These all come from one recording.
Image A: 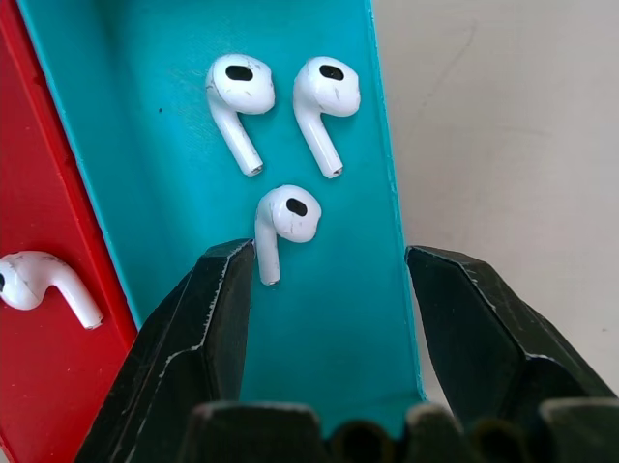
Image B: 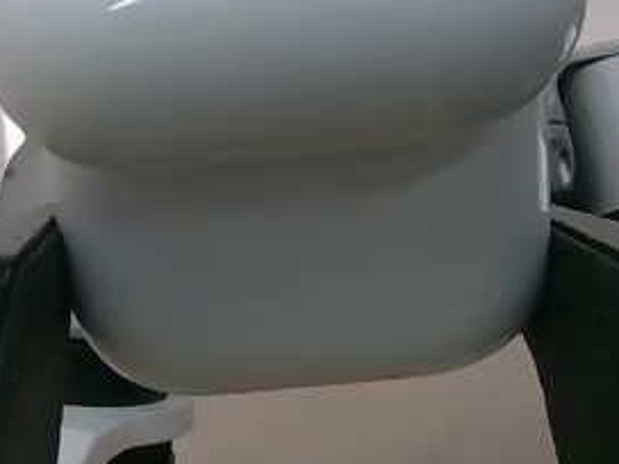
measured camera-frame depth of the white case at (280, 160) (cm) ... 8.4
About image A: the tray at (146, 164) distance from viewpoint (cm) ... 12.2
